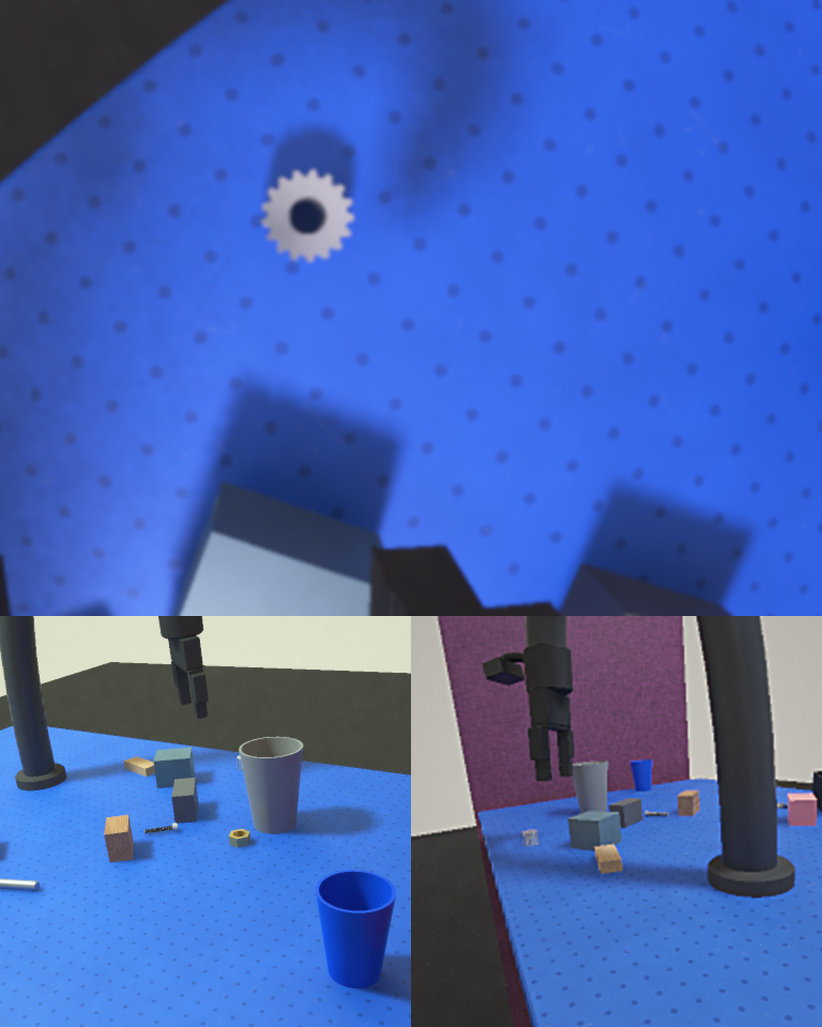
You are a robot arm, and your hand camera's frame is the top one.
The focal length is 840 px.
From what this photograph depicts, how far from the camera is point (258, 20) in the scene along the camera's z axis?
0.253m

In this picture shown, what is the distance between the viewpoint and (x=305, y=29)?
0.838ft

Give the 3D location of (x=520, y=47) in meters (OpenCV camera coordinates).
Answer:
(0.038, -0.085, 0.267)

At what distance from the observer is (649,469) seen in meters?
0.287

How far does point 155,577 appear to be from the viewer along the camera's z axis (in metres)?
0.262

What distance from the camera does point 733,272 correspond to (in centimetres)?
28.6

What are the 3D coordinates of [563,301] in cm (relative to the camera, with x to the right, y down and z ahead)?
(5.1, -0.3, 27.6)

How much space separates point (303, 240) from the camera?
239 millimetres

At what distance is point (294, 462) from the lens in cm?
26.6

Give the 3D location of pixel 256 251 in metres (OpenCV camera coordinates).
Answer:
(-0.048, -0.018, 0.259)

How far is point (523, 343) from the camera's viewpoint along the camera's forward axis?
0.275 metres

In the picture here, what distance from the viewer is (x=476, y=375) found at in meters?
0.273
